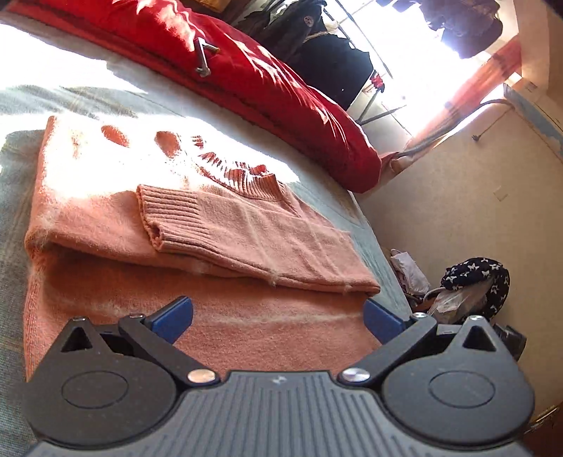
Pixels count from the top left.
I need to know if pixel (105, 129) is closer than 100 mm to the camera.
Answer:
nope
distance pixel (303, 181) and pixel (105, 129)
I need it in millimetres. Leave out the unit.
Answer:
437
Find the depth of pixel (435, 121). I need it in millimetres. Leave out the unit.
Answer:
1600
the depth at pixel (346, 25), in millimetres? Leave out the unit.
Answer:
1733
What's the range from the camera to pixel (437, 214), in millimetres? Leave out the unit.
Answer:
1583
